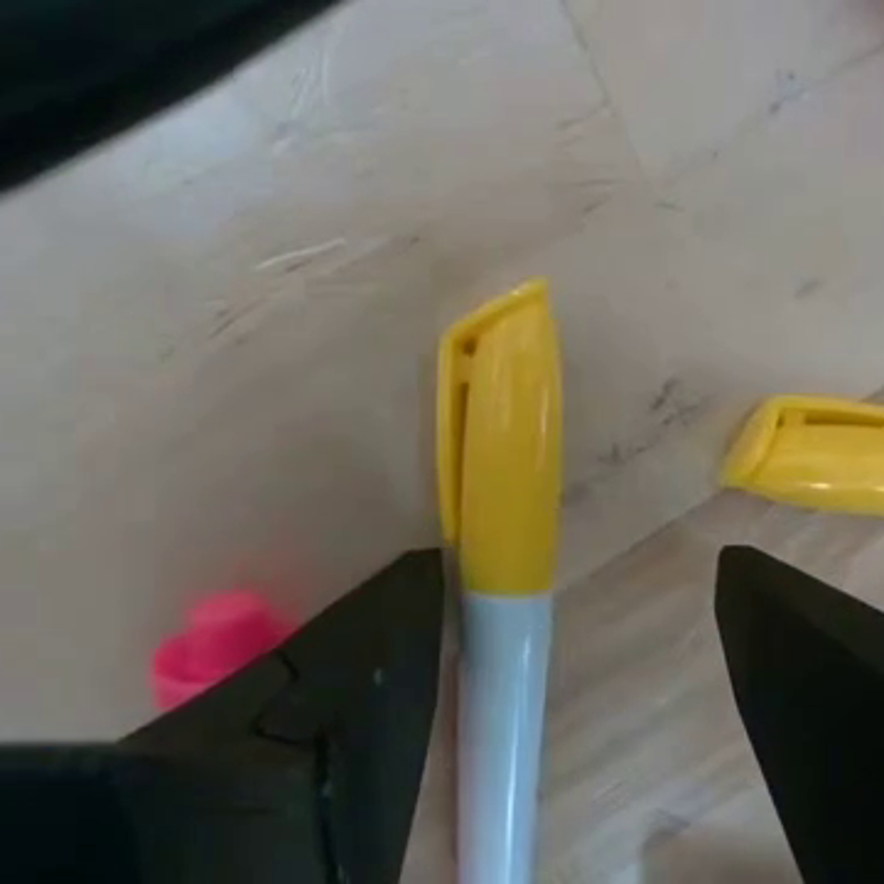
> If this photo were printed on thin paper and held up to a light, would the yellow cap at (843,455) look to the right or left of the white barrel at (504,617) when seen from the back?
left
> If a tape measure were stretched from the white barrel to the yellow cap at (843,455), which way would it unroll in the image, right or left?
right
